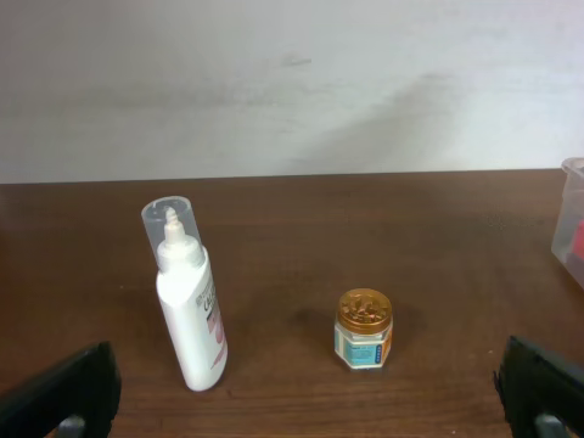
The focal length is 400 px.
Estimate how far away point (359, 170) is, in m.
0.625
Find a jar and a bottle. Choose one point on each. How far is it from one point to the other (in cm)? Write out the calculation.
Jar: pixel (364, 315), depth ≈ 28.3 cm
Bottle: pixel (185, 284), depth ≈ 24.0 cm
Offset across the image ≈ 11.8 cm
Depth offset = 28.3 - 24.0 = 4.3 cm
Straight-line distance = √(offset across the image² + depth offset²) = √(11.8² + 4.3²) = 12.6 cm
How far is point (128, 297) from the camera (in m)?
0.386
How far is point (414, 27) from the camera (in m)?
0.518
